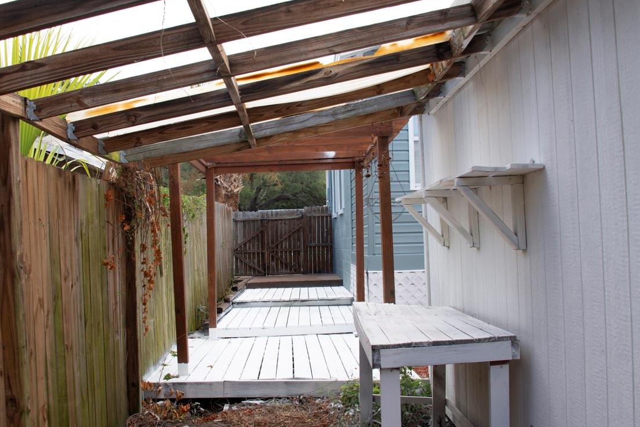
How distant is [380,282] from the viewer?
7548 millimetres

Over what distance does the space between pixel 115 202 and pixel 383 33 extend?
1982 millimetres

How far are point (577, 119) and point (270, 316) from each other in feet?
18.5

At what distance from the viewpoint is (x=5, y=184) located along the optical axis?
6.80ft

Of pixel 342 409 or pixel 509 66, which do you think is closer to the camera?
pixel 509 66

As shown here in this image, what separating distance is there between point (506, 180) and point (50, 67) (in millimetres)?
1826

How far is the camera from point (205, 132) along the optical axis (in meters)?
3.32

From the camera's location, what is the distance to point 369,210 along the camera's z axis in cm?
778

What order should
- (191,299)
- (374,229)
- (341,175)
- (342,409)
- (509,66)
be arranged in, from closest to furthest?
(509,66), (342,409), (191,299), (374,229), (341,175)

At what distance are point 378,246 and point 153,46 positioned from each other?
237 inches

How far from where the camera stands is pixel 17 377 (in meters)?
2.07

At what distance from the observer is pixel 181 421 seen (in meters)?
3.90

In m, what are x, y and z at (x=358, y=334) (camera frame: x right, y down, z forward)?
(0.21, 0.67, 3.21)

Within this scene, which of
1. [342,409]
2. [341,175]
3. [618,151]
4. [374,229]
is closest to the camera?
[618,151]

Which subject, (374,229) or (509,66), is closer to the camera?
(509,66)

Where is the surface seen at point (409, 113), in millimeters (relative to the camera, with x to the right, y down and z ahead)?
(627, -705, 4104)

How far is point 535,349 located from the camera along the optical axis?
246 cm

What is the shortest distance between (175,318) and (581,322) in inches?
150

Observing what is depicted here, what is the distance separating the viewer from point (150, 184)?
12.4ft

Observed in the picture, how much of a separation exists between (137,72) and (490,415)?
2.12 meters

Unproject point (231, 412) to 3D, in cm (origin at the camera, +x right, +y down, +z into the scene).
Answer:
(-63, 143, 412)

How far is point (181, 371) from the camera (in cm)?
438

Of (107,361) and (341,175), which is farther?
(341,175)
